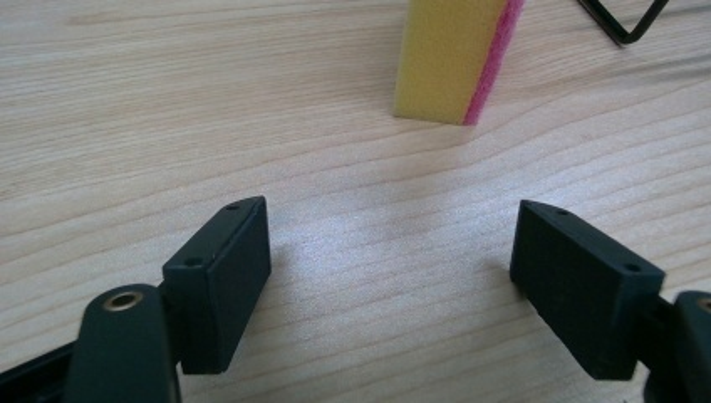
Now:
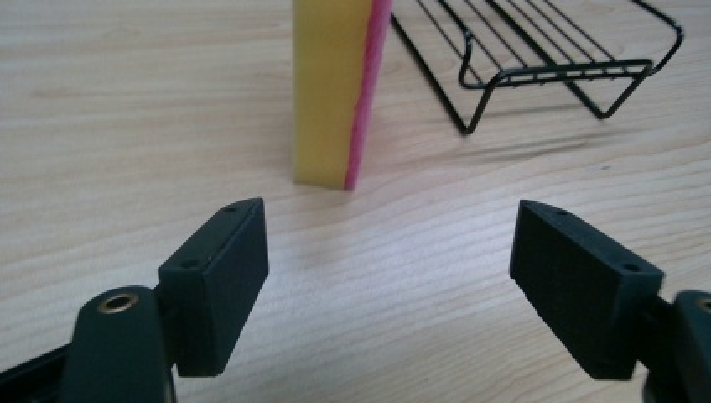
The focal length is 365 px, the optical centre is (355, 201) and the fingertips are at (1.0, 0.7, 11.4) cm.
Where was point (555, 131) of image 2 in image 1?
out of view
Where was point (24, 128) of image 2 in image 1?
[60, 61]
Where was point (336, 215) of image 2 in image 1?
[454, 159]
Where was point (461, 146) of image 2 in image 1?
[620, 61]
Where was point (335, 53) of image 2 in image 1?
out of view
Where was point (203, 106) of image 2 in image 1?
[267, 25]
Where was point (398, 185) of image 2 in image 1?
[536, 116]
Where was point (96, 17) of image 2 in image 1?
out of view
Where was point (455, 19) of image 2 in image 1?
out of view
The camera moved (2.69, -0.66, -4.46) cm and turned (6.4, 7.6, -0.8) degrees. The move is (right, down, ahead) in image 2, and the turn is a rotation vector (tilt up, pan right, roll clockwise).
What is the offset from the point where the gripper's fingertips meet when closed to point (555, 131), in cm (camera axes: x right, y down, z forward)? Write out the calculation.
Match in image 1: out of view, so can't triangulate
Estimated depth ≈ 23.1 cm
Right of the camera ≈ 12.8 cm
Down from the camera ≈ -4.5 cm
From the fingertips = (right, down, depth) - fingertips = (12.8, -4.5, 23.1) - (1.0, 0.7, 11.4) = (11.8, -5.2, 11.7) cm
Between the fingers? no
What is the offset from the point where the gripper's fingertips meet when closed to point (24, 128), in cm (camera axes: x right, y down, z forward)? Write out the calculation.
Match in image 1: (60, 61)
Lens distortion: small
Without the rotation = (60, 61) rotated by (-6.4, -7.6, 0.8) degrees = (-14, 87)
Disparity in y = 87 - 128 = -41 px
Pixels from centre = 87 - 201 = -114 px
Depth = (focal length · move down - pixels from centre · move ahead) / disparity = (365 · (-0.66) - (-114) · (-4.46)) / (-41) = (-240.9 - 508.44) / (-41) = -749.34 / (-41) = 18.3 cm
Right of the camera ≈ -16.8 cm
Down from the camera ≈ -3.7 cm
From the fingertips = (right, down, depth) - fingertips = (-16.8, -3.7, 18.3) - (1.0, 0.7, 11.4) = (-17.8, -4.4, 6.9) cm
Between the fingers? no
